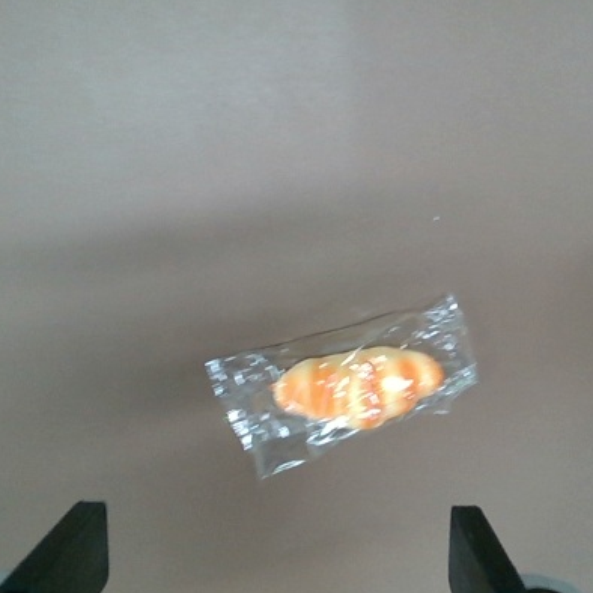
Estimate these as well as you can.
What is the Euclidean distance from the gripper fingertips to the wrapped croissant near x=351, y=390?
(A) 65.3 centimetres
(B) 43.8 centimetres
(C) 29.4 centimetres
C
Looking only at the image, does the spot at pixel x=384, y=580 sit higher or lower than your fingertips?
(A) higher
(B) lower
B
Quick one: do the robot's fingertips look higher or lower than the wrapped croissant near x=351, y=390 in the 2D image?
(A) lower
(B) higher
A
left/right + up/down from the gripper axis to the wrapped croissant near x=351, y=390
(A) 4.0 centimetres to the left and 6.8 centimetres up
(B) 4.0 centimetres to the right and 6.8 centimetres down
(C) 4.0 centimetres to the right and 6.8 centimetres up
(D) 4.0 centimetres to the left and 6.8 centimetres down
B
